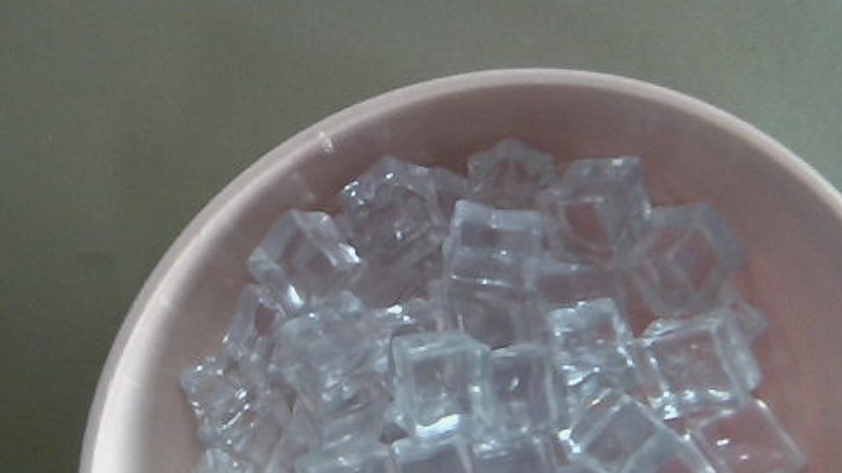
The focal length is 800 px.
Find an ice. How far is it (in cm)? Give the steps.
Location: (744, 442)
Edge pixels: (715, 467), (777, 422)
Apparent span = √((777 - 715)² + (467 - 422)²) = 77 px
Actual span ≈ 2.3 cm
Distance from the camera = focal length × actual span / apparent span = 800 × 2.3 / 77 = 23.9 cm
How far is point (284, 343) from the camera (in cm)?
22.2
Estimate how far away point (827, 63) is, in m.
0.282
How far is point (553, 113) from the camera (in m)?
0.197
